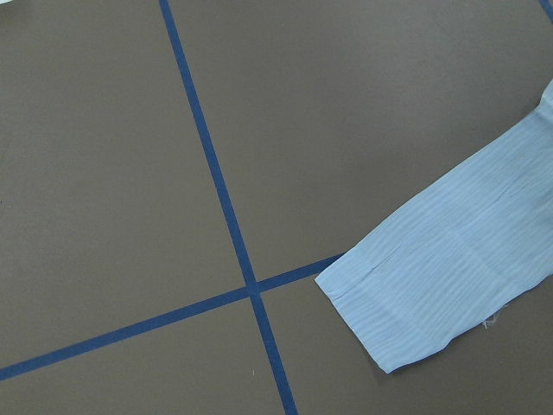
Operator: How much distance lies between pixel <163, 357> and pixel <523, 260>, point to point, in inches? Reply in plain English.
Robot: Pixel <163, 357> and pixel <523, 260> are 13.0 inches apart.
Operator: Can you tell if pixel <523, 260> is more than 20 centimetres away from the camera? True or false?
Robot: True.
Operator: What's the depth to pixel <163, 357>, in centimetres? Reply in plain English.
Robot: Pixel <163, 357> sits 34.8 centimetres from the camera.
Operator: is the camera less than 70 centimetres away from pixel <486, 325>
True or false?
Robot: True.
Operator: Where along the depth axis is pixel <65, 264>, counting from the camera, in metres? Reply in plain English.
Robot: From the lens, pixel <65, 264> is about 0.371 metres away.
